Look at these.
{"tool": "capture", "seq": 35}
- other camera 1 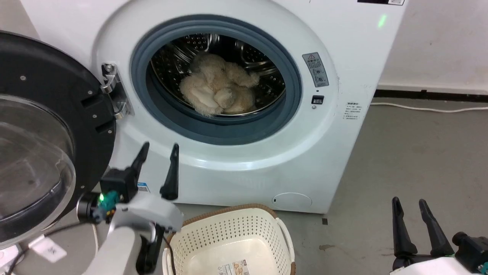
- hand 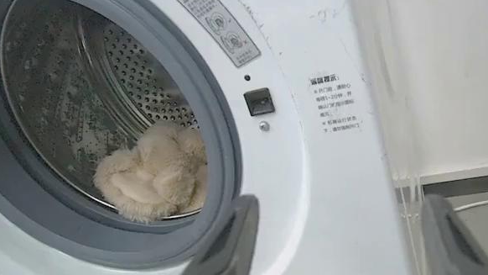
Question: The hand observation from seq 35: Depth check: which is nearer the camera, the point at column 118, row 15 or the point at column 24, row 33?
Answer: the point at column 118, row 15

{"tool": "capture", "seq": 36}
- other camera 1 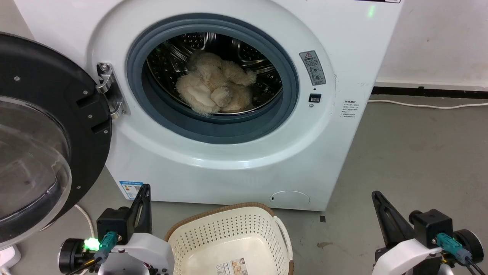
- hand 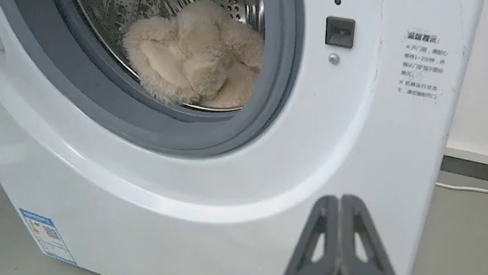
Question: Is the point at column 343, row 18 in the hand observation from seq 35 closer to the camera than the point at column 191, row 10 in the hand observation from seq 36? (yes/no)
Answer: yes

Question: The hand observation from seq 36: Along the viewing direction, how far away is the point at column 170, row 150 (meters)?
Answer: about 0.495 metres

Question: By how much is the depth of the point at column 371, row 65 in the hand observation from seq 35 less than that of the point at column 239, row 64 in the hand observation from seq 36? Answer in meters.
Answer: 0.271 metres

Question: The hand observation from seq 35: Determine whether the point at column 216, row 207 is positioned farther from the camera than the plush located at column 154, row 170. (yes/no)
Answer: no

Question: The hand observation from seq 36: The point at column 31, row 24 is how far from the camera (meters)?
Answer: about 0.502 metres

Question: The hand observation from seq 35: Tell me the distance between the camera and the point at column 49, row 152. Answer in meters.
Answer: about 0.609 metres

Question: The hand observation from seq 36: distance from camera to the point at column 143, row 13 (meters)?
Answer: about 0.607 metres

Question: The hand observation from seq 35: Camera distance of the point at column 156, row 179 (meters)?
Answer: about 0.592 metres

